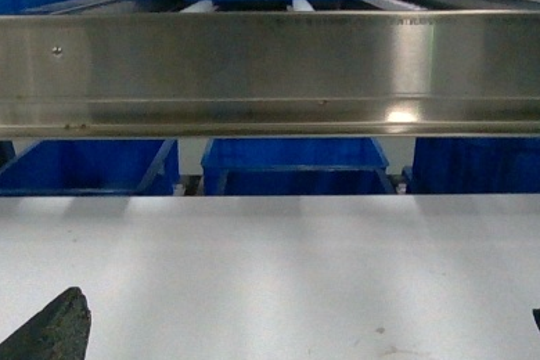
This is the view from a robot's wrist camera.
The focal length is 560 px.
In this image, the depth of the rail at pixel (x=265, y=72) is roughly 0.44 meters.
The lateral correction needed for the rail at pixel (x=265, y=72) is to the left.
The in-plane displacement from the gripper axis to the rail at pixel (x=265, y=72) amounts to 0.02 meters to the left and 0.08 meters down.
